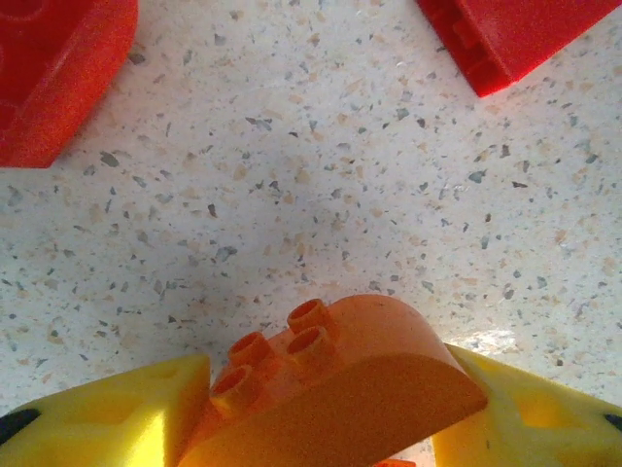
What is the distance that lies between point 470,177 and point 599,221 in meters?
0.039

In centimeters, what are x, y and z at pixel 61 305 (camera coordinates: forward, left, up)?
(10.3, 6.9, -2.0)

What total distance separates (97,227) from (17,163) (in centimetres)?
2.4

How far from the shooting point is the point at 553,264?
0.347 feet

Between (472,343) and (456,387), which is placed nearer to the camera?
(456,387)

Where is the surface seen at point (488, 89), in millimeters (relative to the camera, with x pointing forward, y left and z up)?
(93, -44, 35)

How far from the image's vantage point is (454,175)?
0.101 meters

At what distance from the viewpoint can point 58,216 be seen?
10.0 centimetres

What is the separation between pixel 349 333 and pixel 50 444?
0.052 meters

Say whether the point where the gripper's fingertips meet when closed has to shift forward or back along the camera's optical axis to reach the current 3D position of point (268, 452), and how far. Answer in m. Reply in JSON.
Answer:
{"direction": "back", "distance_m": 0.028}

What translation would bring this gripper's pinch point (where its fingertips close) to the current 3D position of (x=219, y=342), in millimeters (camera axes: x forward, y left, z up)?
(13, 27, 3)

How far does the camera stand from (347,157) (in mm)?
100

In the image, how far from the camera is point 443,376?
6.6cm

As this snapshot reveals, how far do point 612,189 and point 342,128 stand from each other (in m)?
0.077

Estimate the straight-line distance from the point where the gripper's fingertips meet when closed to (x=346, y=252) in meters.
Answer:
0.032

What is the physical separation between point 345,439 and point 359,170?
6.3 centimetres

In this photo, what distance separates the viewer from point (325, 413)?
0.211ft

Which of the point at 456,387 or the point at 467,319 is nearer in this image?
the point at 456,387

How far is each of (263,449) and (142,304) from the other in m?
0.057

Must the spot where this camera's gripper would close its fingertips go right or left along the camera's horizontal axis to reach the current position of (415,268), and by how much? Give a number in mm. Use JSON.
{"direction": "right", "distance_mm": 28}

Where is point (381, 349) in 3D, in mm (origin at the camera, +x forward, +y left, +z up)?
(65, -12, -20)

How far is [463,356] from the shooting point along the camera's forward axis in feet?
0.282

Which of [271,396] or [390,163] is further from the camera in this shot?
[390,163]

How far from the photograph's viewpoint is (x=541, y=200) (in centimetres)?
10.3

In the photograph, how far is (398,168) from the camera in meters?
0.101
